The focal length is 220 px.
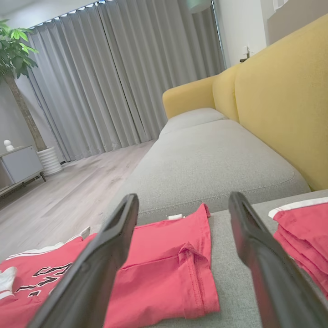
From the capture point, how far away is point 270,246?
71mm

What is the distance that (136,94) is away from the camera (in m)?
3.555

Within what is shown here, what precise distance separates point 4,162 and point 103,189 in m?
1.253

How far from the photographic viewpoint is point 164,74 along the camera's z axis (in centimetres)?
343.7

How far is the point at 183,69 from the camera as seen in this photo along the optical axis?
11.113 feet

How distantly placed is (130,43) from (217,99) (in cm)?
186.4

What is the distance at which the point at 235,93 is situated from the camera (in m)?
1.438

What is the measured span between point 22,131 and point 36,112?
1.865ft

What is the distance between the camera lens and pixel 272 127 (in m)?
0.808

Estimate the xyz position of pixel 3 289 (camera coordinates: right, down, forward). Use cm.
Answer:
(-21.8, 17.0, 30.0)

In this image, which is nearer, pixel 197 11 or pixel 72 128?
pixel 197 11

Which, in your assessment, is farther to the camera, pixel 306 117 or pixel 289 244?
pixel 306 117

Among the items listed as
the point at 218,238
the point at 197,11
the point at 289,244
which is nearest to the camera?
the point at 289,244

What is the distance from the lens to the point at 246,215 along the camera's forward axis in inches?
3.56

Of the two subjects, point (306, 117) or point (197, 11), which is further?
point (197, 11)

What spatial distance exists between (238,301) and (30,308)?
0.756ft

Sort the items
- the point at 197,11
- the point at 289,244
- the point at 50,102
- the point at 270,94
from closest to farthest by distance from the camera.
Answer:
the point at 289,244, the point at 270,94, the point at 197,11, the point at 50,102

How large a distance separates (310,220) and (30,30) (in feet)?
13.472

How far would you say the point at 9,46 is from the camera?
282.8cm

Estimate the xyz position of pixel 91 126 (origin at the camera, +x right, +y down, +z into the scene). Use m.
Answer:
(-1.159, -0.604, 3.760)

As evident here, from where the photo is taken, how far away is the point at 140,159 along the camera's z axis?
8.635 feet

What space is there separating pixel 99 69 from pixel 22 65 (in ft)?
3.305

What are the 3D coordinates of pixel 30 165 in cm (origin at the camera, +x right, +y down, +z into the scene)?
(-156.6, 1.8, 273.5)
